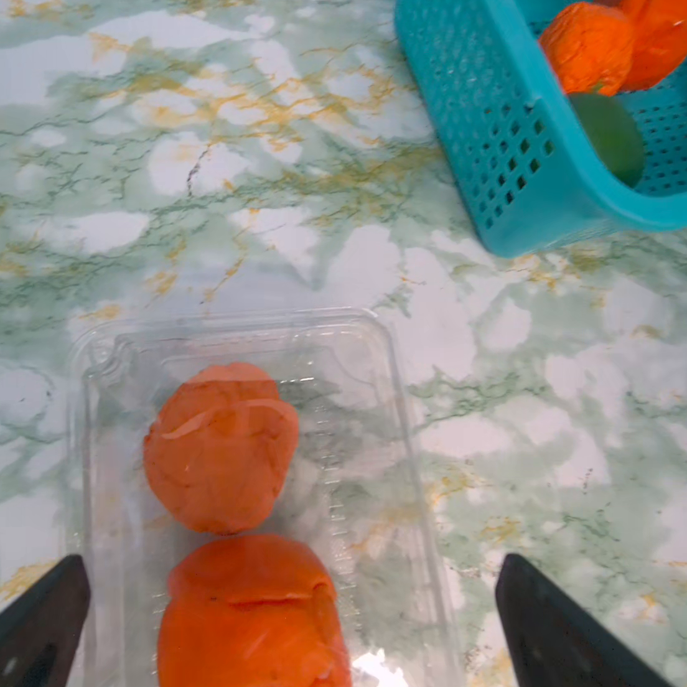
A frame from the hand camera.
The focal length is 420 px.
[request] Which way in the frame, right or left, does the container @ (x=349, y=506) need to be nudged to align with the gripper?
[reply] left
[request] Would the gripper need to travel left to come in line with the teal basket @ (x=544, y=198), which stays still?
[reply] nope
[request] To place the container @ (x=349, y=506) at the green fruit @ (x=610, y=127), which direction across the image would it travel, left or right?
[reply] right
[request] Measured from the container @ (x=349, y=506), is the teal basket @ (x=544, y=198) up or down in the camera frame?
[reply] up
[request] In which vertical direction within the image would the gripper move toward the green fruit @ (x=610, y=127)?
[reply] up
